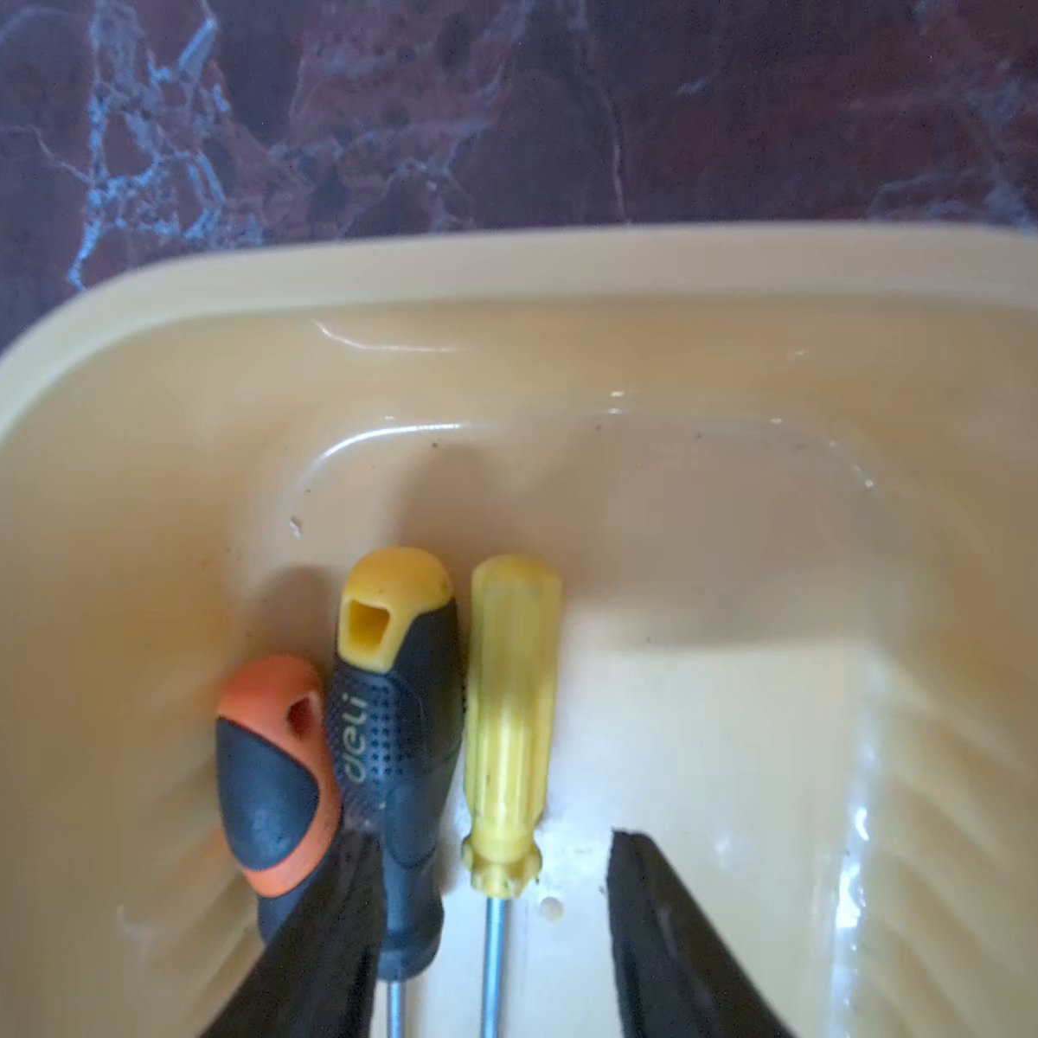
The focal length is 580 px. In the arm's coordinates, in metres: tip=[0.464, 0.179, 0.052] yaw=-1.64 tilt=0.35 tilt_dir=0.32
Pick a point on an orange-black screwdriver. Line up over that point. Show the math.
Orange-black screwdriver: at (278, 787)
Where the gripper would land: (512, 779)
Offset right in the image: about -0.047 m
Offset up in the image: about -0.002 m
Image right, in the arm's axes = (cos(yaw), sin(yaw)) = (cos(-1.64), sin(-1.64)) = (-0.069, -0.998)
Image up, in the arm's axes = (-sin(yaw), cos(yaw)) = (0.998, -0.069)
Move = offset right * image right + offset up * image up = -0.047 * (-0.069, -0.998) + (-0.002) * (0.998, -0.069) = (0.001, 0.047) m
Goal = tip + move = (0.464, 0.179) + (0.001, 0.047) = (0.465, 0.226) m
Distance to move = sqrt(0.001^2 + 0.047^2) = 0.047 m
Lined up already (within 0.02 m)? 0.047 >= 0.02, so no
